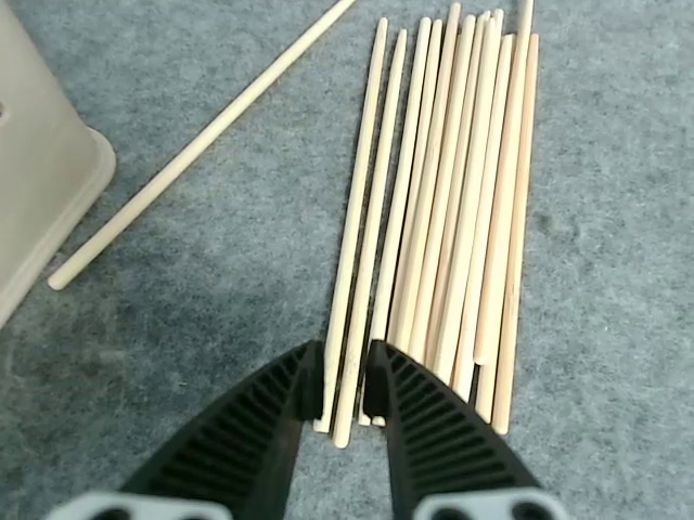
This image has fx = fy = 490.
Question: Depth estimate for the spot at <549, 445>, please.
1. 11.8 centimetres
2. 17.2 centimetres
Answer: 2

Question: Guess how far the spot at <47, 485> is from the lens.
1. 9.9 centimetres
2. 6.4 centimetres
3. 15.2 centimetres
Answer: 3

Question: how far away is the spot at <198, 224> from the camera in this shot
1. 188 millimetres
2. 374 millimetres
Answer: 1

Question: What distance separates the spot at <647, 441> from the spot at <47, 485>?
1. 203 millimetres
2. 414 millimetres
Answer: 1

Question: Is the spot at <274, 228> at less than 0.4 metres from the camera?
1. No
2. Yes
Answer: 2

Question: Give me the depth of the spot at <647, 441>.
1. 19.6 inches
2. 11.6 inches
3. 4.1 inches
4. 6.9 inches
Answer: 4

